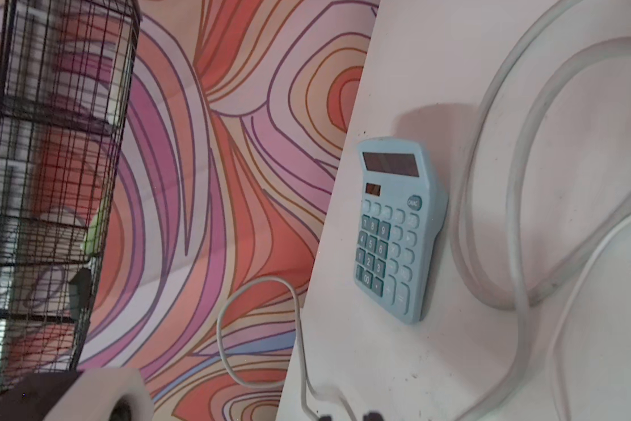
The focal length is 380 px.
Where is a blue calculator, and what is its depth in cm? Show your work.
Pixel: (404, 200)
Edge pixels: (399, 318), (403, 139)
Size in the image = √((403 − 399)² + (318 − 139)²) = 179 px
Physical size ≈ 14.6 cm
Depth = focal length × physical size / size in the image = 380 × 14.6 / 179 = 31.0 cm
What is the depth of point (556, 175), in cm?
23.5
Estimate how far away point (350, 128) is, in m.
0.54
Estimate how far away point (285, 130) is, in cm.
56.2
